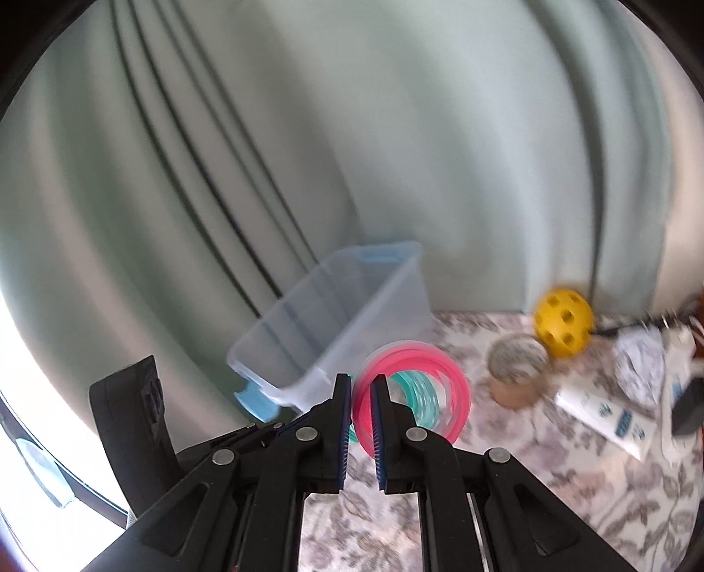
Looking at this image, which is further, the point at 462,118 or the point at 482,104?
the point at 462,118

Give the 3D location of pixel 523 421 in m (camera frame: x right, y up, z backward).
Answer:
(0.205, -0.137, -0.263)

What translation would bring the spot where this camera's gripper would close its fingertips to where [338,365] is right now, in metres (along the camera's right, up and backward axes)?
(-0.019, -0.026, -0.164)

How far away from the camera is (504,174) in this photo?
0.812 ft

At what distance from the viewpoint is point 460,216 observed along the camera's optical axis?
33.0 centimetres

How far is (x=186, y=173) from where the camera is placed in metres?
0.345

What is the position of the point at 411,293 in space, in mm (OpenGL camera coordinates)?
(82, 22, -391)

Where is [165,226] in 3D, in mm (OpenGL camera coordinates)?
(-299, 131, -338)

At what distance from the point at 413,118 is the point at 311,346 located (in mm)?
404

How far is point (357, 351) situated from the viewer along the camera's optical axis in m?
0.319

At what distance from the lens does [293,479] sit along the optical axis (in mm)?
56

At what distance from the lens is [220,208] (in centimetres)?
41.1

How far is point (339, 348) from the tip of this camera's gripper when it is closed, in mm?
157

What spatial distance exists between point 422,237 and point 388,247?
66 millimetres

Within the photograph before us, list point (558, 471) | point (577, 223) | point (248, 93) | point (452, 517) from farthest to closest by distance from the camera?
1. point (248, 93)
2. point (577, 223)
3. point (558, 471)
4. point (452, 517)

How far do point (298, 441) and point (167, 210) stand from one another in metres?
0.431

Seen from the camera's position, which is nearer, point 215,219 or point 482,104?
point 482,104

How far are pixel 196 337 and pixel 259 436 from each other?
1.138 ft

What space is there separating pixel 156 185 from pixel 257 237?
0.208 meters

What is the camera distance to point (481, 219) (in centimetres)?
31.7

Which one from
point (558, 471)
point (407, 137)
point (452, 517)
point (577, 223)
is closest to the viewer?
point (452, 517)

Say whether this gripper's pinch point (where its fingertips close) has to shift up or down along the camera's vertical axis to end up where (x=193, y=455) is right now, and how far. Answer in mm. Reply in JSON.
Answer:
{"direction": "down", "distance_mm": 67}

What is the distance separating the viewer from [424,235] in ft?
1.268

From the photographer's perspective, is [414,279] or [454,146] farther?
[414,279]

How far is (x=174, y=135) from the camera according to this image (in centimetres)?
31.0

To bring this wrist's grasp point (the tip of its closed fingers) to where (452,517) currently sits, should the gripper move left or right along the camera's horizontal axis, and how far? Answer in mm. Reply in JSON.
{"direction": "right", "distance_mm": 21}

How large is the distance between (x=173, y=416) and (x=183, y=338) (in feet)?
0.476
